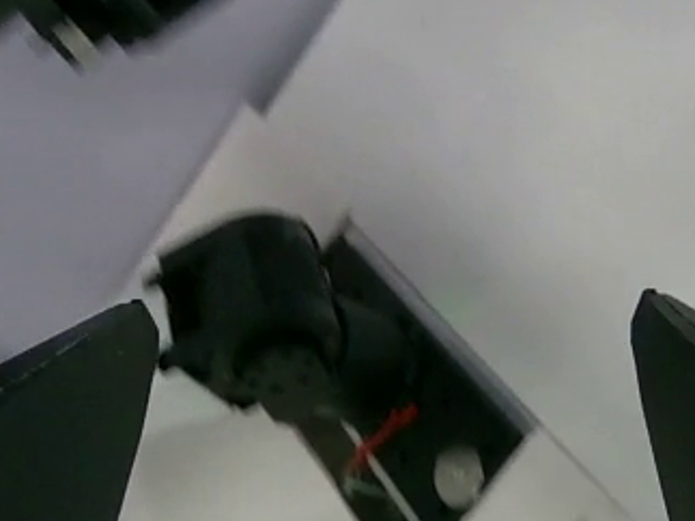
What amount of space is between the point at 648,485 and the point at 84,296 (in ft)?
1.62

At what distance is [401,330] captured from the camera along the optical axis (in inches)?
18.65

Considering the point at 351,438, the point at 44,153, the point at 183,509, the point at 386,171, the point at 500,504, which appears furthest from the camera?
the point at 44,153

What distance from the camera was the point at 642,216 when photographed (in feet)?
1.32

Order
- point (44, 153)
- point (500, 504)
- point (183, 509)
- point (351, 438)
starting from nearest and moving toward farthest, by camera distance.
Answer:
point (500, 504) → point (351, 438) → point (183, 509) → point (44, 153)

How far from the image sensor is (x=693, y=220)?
383mm

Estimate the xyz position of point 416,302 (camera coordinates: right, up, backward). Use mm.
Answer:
(40, -24, -492)

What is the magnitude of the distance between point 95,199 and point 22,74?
11.4cm

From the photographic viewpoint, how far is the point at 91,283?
0.71 meters

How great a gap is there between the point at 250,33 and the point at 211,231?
28.9cm

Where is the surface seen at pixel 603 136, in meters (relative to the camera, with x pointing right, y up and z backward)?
(0.134, 0.065, -0.432)

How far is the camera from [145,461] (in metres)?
0.64

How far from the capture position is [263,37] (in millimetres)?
659

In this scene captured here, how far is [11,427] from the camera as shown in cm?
10.2

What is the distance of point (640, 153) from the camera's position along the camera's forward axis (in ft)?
1.36

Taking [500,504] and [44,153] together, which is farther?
[44,153]

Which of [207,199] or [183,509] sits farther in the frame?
[207,199]

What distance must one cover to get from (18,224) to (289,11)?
0.26 m

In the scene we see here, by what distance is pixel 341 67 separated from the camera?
615 mm

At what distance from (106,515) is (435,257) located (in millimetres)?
372

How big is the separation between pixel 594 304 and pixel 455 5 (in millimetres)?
239

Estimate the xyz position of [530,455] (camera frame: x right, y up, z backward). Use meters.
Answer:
(0.088, -0.093, -0.406)

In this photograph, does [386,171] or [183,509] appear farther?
[183,509]
